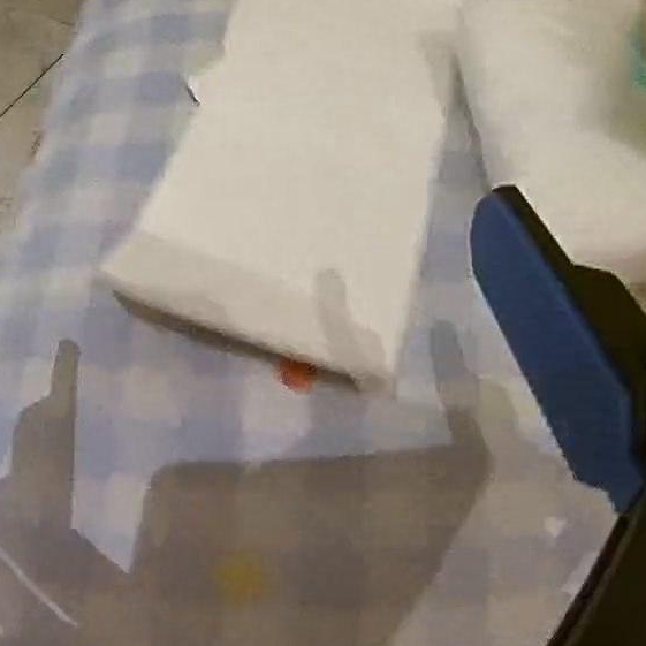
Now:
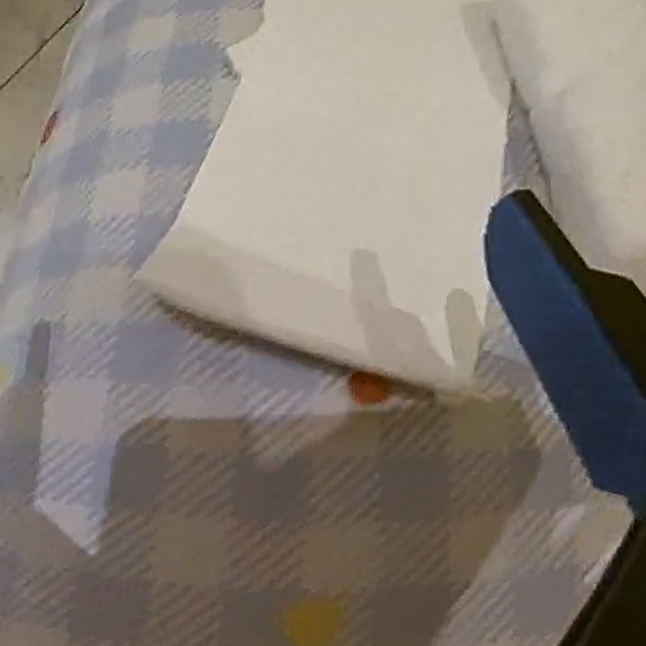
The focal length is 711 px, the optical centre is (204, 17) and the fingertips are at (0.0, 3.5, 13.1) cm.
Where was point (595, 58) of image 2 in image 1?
[539, 83]
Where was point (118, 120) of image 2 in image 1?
[93, 138]
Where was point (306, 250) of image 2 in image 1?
[257, 255]
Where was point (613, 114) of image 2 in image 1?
[553, 135]
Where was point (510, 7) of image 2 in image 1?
[462, 36]
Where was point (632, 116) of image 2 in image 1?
[571, 137]
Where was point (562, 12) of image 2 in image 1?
[509, 40]
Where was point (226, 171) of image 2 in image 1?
[188, 184]
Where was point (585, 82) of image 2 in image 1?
[529, 106]
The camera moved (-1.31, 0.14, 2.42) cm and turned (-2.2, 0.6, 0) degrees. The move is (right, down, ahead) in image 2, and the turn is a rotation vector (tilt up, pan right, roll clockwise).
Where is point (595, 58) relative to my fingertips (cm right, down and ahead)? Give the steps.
Match in image 1: (539, 83)
Lens distortion: too large to triangulate
Depth by eye: about 17.5 cm
Right of the camera: about 10.8 cm
Down from the camera: about 1.1 cm
Offset = (right, down, depth) - fingertips = (10.8, 1.1, 17.5) - (0.0, 3.5, 13.1) = (10.8, -2.4, 4.4) cm
Between the fingers? no
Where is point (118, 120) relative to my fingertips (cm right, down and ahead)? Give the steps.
Match in image 1: (93, 138)
Lens distortion: small
With the camera's turn undone = (93, 138) rotated by (2.2, -0.6, 0) degrees = (86, 110)
Shift in x = 86 - 118 = -32 px
Pixels from centre = 86 - 204 = -118 px
Depth = (focal length * move right - pixels from centre * move ahead) / shift = (711 * (-1.31) - (-118) * 2.42) / (-32) = (-931.41 - (-285.56)) / (-32) = -645.85 / (-32) = 20.2 cm
Right of the camera = (x - centre x) * depth / focal length = (118 - 204) * 20.2 / 711 = -2.4 cm
Down from the camera = (y - centre y) * depth / focal length = (120 - 17) * 20.2 / 711 = 2.9 cm
Offset = (right, down, depth) - fingertips = (-2.4, 2.9, 20.2) - (0.0, 3.5, 13.1) = (-2.4, -0.6, 7.1) cm
Between the fingers? no
